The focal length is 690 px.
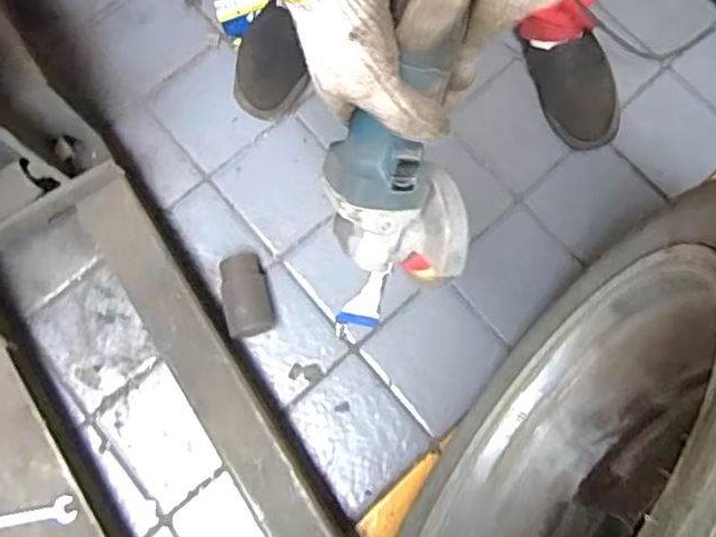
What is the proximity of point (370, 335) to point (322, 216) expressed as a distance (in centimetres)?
17.2

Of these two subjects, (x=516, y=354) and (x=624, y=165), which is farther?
(x=624, y=165)

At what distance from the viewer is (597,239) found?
3.146 ft

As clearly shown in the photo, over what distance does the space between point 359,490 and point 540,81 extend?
23.60 inches

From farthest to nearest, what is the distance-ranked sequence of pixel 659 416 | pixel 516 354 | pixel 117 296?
1. pixel 117 296
2. pixel 516 354
3. pixel 659 416

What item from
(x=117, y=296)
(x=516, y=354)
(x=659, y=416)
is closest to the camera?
(x=659, y=416)

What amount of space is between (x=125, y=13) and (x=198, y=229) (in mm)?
353

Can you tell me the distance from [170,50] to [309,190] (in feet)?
0.965

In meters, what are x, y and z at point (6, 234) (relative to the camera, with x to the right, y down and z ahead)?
(-0.427, -0.044, 0.823)

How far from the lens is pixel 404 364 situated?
921 millimetres

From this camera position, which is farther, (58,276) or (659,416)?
(58,276)

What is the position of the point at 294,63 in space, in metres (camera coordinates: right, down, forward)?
(-0.091, -0.292, 0.947)

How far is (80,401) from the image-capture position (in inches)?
35.25

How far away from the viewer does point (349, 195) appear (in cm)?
48.4

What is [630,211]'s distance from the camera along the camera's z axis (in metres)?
0.966

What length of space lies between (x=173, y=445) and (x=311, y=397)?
181 mm

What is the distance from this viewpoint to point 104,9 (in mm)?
982

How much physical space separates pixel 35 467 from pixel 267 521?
27.3cm

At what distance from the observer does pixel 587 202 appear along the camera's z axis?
3.170 feet

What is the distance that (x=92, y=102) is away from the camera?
0.950m

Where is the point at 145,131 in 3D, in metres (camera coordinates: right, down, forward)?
(-0.301, -0.195, 0.947)

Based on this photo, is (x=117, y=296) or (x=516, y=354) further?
(x=117, y=296)

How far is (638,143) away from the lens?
982 millimetres
